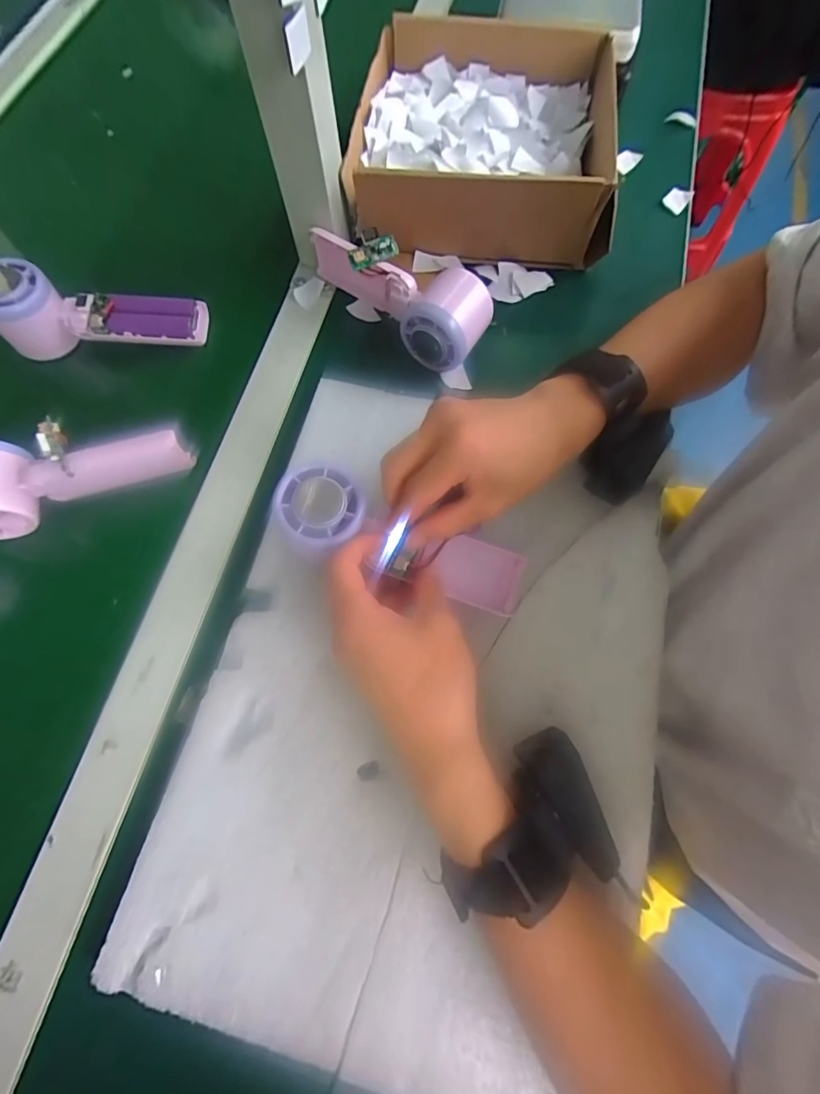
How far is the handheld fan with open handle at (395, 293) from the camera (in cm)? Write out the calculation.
Endpoints: (311, 228), (476, 344)
Physical size: about 16.2 cm
Size in pixels = sqrt((476 - 311)^2 + (344 - 228)^2) = 202 px
Focal length: about 450 px
Distance = focal length * physical size / size in pixels = 450 * 16.2 / 202 = 36.1 cm
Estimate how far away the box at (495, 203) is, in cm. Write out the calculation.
Endpoints: (344, 155), (617, 154)
Physical size: about 24.9 cm
Size in pixels = sqrt((617 - 344)^2 + (155 - 154)^2) = 273 px
Distance = focal length * physical size / size in pixels = 450 * 24.9 / 273 = 41.0 cm
